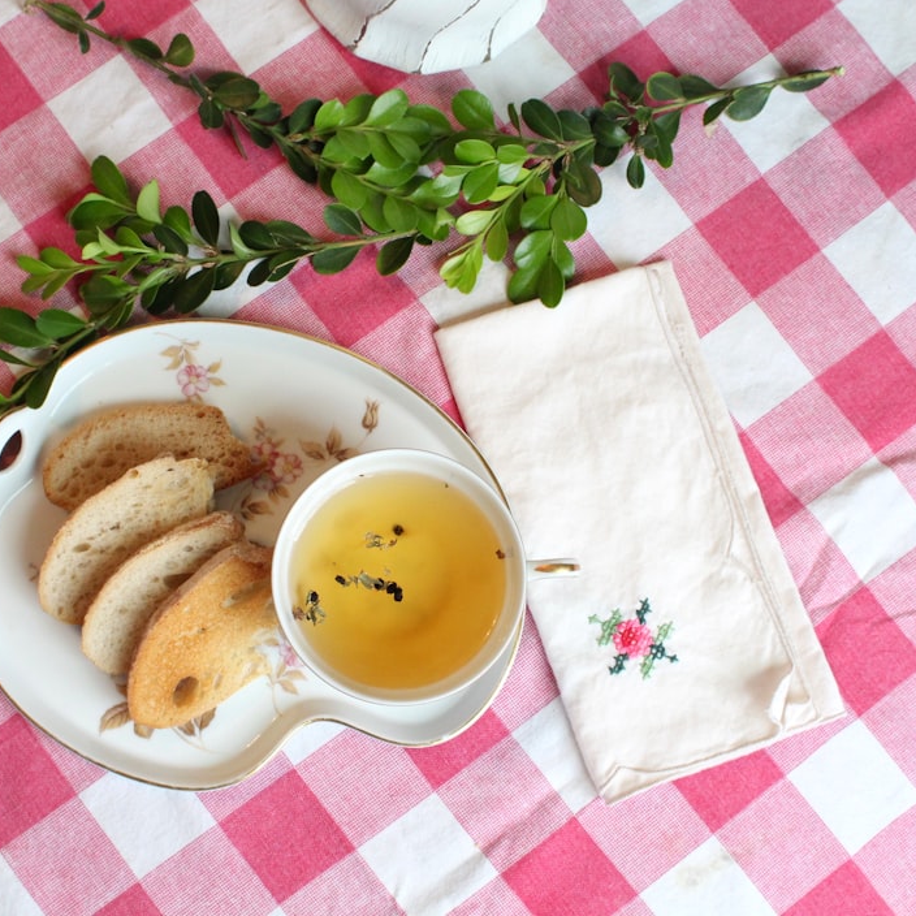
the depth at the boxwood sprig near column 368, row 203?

0.548 m

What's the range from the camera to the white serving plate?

0.558 m

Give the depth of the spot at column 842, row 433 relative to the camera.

0.577 m

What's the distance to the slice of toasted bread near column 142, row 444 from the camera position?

0.548 m

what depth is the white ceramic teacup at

0.525 m

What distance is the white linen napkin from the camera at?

0.570 m

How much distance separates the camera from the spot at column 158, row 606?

0.536 m

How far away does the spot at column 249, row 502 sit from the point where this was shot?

0.560 m

